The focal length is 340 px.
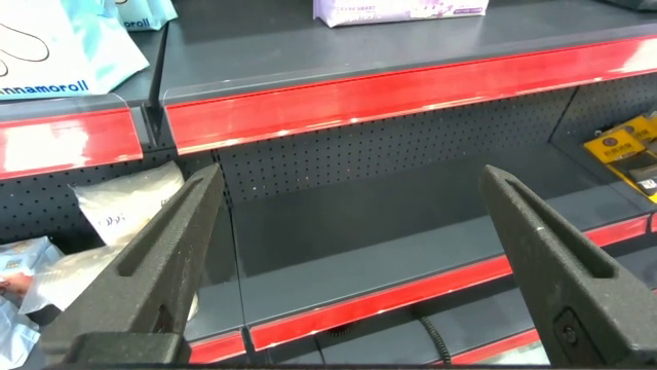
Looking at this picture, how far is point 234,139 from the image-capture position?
11.16 inches

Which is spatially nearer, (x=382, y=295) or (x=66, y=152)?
(x=66, y=152)

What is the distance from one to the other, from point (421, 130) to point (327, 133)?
0.226m

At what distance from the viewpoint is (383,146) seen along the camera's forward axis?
0.784 m

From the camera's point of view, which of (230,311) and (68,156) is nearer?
(68,156)

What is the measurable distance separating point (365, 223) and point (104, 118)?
1.761 ft

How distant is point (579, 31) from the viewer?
1.220 feet

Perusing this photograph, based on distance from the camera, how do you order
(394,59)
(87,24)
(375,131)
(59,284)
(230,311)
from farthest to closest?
(375,131) > (230,311) > (59,284) > (394,59) > (87,24)

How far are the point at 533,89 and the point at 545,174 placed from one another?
0.577m

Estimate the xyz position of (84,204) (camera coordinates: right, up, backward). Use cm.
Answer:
(-40.0, -2.2, -56.2)

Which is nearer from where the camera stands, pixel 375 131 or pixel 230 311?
pixel 230 311

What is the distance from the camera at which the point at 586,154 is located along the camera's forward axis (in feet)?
2.845

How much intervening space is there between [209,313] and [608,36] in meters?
0.651

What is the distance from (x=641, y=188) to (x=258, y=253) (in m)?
0.862

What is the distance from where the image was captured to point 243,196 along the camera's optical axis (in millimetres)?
763

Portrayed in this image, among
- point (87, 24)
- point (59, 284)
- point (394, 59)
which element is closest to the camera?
point (87, 24)

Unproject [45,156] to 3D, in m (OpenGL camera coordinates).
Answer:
(-0.216, 0.026, -0.262)

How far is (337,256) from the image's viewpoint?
2.147 feet

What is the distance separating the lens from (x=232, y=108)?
0.276 m

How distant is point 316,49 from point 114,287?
309 millimetres

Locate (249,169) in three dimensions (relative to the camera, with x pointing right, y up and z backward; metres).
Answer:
(-0.163, 0.045, -0.726)

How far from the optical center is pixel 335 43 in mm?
350

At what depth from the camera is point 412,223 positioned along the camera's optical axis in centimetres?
71.4
